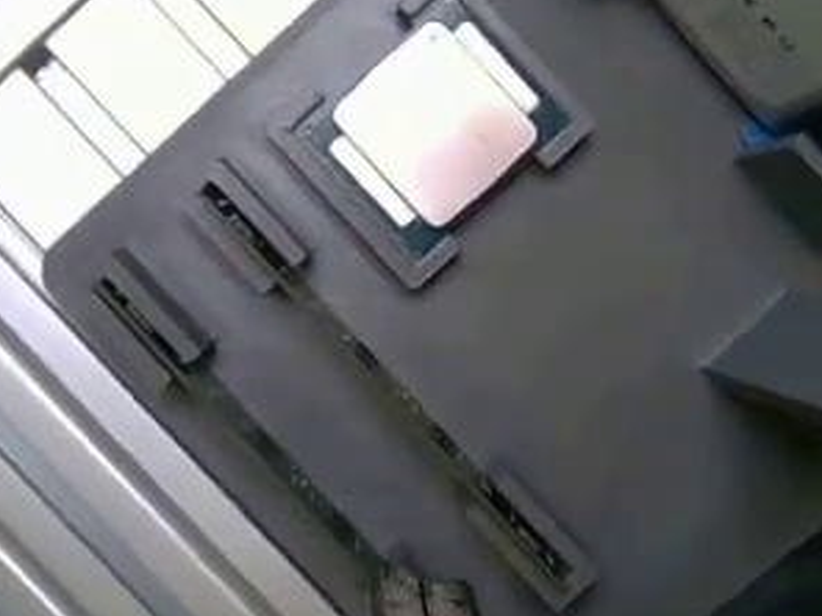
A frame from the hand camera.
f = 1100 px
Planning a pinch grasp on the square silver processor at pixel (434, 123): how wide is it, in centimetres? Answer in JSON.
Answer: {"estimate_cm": 4.9}
